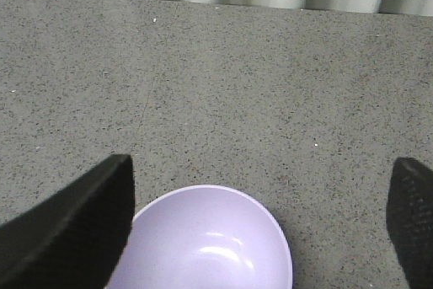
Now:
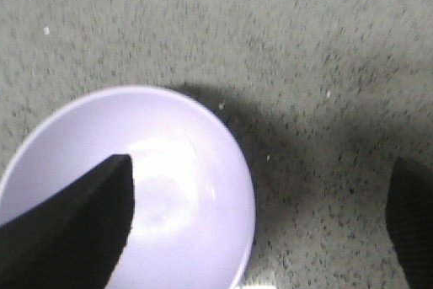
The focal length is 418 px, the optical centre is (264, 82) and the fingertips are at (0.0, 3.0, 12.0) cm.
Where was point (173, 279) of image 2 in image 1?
out of view
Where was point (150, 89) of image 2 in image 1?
[215, 186]
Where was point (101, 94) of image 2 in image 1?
[180, 190]
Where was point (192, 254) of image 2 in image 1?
out of view
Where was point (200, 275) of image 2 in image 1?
out of view
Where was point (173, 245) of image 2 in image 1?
out of view
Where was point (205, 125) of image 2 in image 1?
[254, 218]
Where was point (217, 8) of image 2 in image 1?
[258, 153]
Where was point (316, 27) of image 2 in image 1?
[325, 174]
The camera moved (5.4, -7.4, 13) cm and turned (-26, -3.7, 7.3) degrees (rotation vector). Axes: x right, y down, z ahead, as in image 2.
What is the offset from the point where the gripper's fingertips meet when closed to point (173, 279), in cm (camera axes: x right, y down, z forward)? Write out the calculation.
Match in image 1: out of view, so can't triangulate
Depth by eye ≈ 23.8 cm
Right of the camera = (x - centre x) * depth / focal length = (173 - 264) * 23.8 / 418 = -5.2 cm
Down from the camera = (y - centre y) * depth / focal length = (279 - 82) * 23.8 / 418 = 11.2 cm
From the fingertips = (right, down, depth) - fingertips = (-5.2, 11.2, 23.8) - (0.0, 3.0, 12.0) = (-5.2, 8.2, 11.8) cm
Between the fingers? no
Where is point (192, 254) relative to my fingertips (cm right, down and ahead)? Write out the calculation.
Match in image 1: out of view, so can't triangulate
Depth by eye ≈ 24.4 cm
Right of the camera = (x - centre x) * depth / focal length = (192 - 264) * 24.4 / 418 = -4.2 cm
Down from the camera = (y - centre y) * depth / focal length = (254 - 82) * 24.4 / 418 = 10.0 cm
From the fingertips = (right, down, depth) - fingertips = (-4.2, 10.0, 24.4) - (0.0, 3.0, 12.0) = (-4.2, 7.0, 12.4) cm
Between the fingers? no
